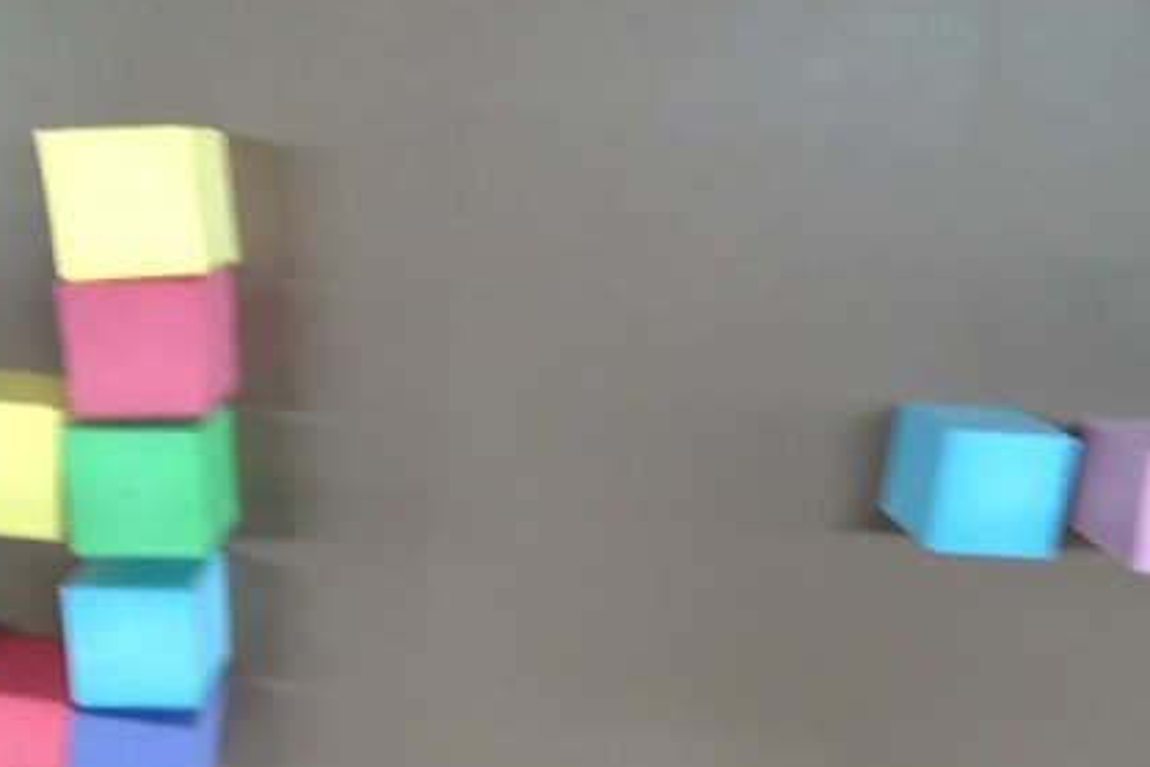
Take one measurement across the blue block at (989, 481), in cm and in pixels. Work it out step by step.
True span: about 8.7 cm
Endpoints: (884, 470), (1070, 491)
Span in the image = sqrt((1070 - 884)^2 + (491 - 470)^2) = 187 px
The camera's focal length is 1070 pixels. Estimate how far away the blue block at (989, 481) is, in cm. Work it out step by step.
Depth = focal length * true span / span in the image = 1070 * 8.7 / 187 = 49.8 cm
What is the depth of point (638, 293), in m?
0.523
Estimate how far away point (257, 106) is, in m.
0.491
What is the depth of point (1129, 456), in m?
0.513
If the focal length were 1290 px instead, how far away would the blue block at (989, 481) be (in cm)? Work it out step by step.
Depth = focal length * true span / span in the image = 1290 * 8.7 / 187 = 60.0 cm
